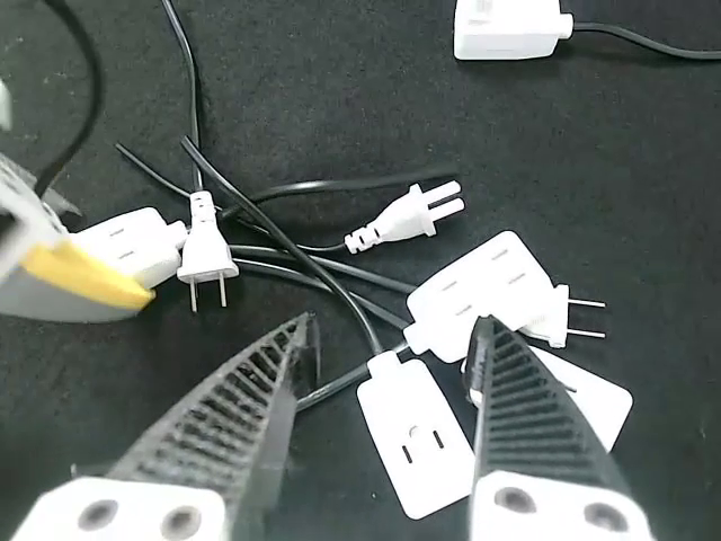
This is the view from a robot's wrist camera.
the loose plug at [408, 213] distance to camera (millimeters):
214
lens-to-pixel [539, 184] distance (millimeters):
233
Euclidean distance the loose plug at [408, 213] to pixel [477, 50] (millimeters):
102
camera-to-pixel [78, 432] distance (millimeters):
203
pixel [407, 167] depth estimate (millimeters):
240
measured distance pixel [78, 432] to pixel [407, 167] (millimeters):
178
